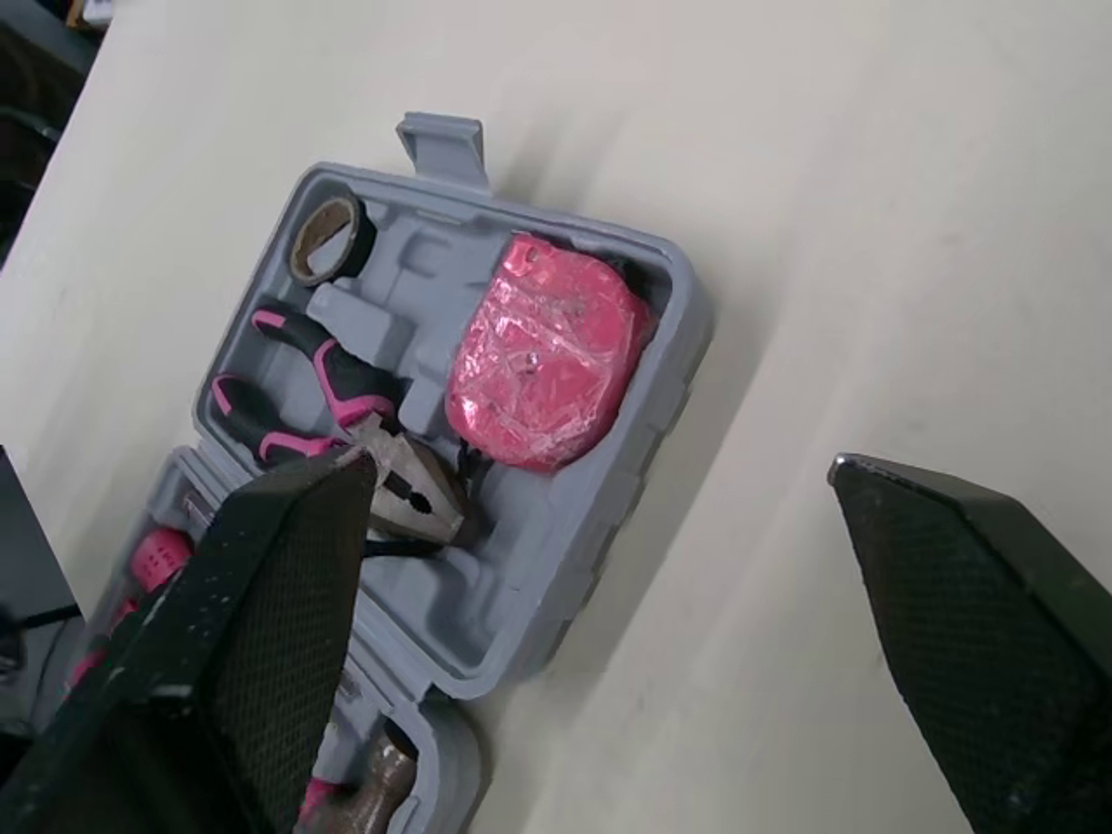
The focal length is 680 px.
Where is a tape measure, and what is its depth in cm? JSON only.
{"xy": [542, 357], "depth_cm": 17.7}
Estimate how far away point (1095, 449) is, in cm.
12.3
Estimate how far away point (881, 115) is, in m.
0.17
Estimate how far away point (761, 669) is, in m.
0.15
